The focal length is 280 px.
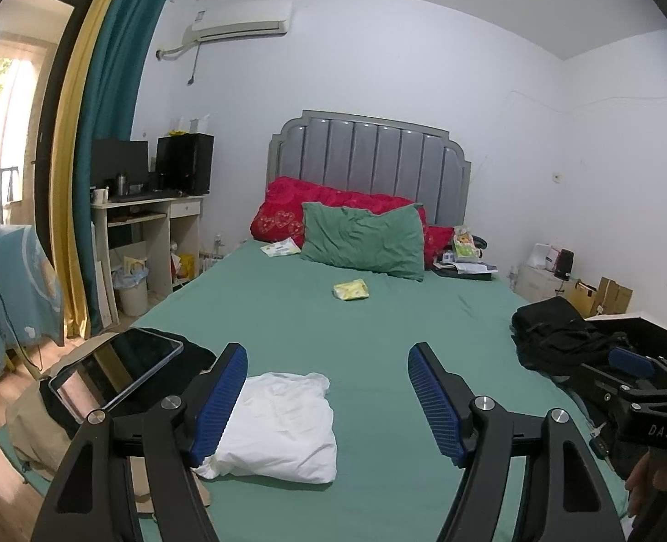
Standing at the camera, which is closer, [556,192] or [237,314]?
[237,314]

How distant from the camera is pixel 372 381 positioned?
565mm

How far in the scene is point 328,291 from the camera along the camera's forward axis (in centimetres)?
102.6

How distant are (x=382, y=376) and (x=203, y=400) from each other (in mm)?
562

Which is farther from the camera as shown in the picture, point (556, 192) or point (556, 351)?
point (556, 192)

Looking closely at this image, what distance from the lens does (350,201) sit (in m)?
1.613

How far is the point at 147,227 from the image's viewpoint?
159.2 centimetres

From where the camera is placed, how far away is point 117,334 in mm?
440

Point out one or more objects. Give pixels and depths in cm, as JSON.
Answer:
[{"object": "tablet", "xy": [116, 370], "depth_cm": 33.7}]

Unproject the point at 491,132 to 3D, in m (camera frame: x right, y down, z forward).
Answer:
(1.215, -1.059, 1.729)

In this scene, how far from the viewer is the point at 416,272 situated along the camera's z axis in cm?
126.4

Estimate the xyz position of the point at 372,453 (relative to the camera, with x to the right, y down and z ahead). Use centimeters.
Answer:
(6.4, 29.0, 38.0)

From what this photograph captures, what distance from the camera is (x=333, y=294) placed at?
39.33 inches

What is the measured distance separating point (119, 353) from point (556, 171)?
2.895 m

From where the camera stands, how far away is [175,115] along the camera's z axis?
174.7 cm

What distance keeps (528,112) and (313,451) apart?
2.613 meters

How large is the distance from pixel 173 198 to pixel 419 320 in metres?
1.537

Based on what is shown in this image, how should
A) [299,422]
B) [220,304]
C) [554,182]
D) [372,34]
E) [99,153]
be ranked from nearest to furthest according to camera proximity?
[299,422] → [220,304] → [99,153] → [372,34] → [554,182]
